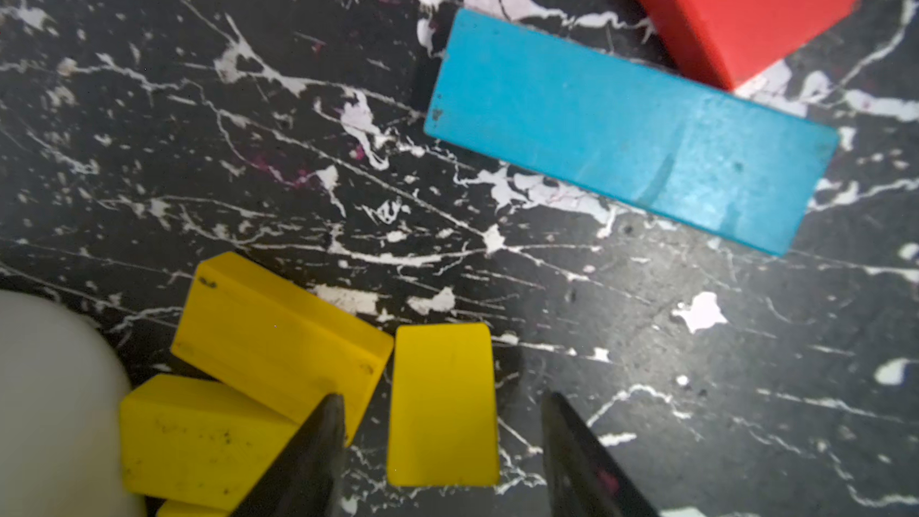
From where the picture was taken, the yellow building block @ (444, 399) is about ten centimetres away.
